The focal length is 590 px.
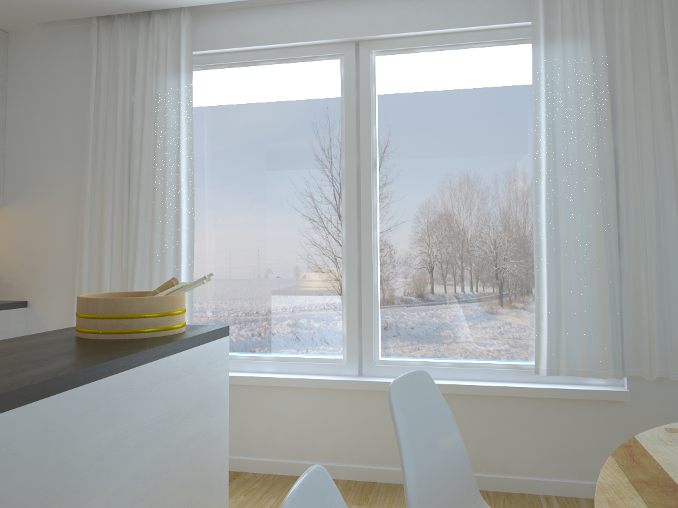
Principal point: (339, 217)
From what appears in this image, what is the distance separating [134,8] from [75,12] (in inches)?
14.7

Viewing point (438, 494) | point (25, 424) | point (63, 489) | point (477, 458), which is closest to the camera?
point (25, 424)

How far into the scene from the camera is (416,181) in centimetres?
331

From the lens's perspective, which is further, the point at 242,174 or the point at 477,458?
the point at 242,174

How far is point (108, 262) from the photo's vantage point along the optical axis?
11.5 feet

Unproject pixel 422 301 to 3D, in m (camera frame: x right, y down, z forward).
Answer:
(0.46, 0.47, 3.26)

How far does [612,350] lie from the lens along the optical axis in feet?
9.22

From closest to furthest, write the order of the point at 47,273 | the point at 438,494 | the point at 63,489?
the point at 63,489 < the point at 438,494 < the point at 47,273

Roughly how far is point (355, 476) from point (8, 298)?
95.6 inches

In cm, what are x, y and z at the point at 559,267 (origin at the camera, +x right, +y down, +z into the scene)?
(113, 26, 299)

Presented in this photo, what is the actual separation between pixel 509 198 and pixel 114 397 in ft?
7.58

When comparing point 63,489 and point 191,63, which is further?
point 191,63

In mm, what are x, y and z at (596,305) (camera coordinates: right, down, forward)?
(1264, 433, 2872)

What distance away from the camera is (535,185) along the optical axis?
3064 millimetres

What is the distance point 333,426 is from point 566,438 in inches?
47.8

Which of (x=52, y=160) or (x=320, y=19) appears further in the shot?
(x=52, y=160)

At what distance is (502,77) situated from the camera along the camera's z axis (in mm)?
3242

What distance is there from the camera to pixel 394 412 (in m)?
1.47

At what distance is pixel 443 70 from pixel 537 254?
3.77 feet

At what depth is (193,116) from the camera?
11.5ft

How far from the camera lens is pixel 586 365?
2846 mm

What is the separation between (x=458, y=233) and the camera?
3.24 m

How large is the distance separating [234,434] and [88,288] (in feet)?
4.05
